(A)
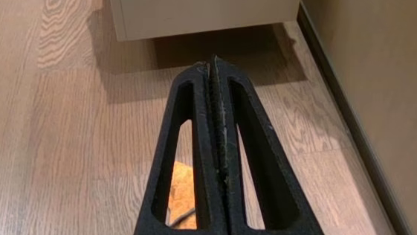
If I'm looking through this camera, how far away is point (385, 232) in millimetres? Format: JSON {"estimate_mm": 848}
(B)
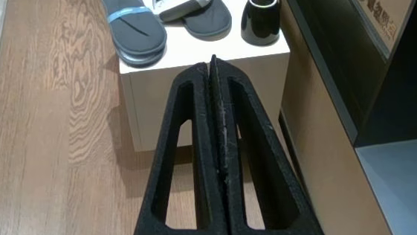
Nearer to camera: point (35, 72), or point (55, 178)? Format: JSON {"estimate": "point (55, 178)"}
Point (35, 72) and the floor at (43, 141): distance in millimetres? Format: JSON {"estimate_mm": 302}
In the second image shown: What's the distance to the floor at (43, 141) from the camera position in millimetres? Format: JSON {"estimate_mm": 1413}
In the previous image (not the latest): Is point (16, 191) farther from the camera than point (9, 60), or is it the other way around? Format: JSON {"estimate": "point (9, 60)"}
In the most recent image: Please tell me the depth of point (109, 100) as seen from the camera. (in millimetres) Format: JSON {"estimate_mm": 1518}
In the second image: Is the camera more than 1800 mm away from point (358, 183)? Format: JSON {"estimate": false}
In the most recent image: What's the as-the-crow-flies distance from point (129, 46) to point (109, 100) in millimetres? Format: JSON {"estimate_mm": 511}
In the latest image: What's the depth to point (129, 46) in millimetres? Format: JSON {"estimate_mm": 1038}
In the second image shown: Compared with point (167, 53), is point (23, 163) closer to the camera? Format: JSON {"estimate": false}
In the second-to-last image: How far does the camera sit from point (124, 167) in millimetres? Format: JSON {"estimate_mm": 910}
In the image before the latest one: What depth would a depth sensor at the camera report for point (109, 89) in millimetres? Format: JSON {"estimate_mm": 1039}
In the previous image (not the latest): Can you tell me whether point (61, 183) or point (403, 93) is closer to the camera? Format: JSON {"estimate": "point (403, 93)"}
